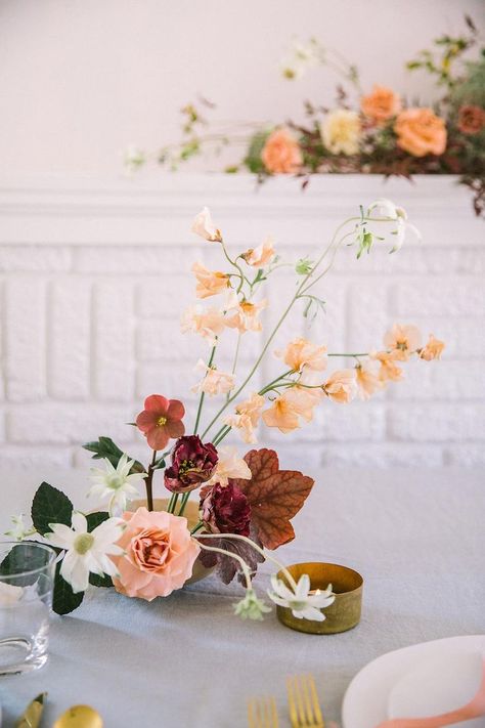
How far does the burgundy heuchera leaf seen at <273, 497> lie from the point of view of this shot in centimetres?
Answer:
109.1 cm.
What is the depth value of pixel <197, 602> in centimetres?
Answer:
111.7 cm.
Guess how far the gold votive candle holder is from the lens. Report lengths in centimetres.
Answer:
105.2 cm.
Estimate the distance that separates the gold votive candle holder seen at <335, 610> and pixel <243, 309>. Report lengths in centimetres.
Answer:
27.3 cm.
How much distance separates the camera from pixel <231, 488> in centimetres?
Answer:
105.4 cm.
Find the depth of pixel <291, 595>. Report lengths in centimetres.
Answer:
95.3 cm.
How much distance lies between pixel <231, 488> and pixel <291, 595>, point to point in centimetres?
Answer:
13.4 cm.
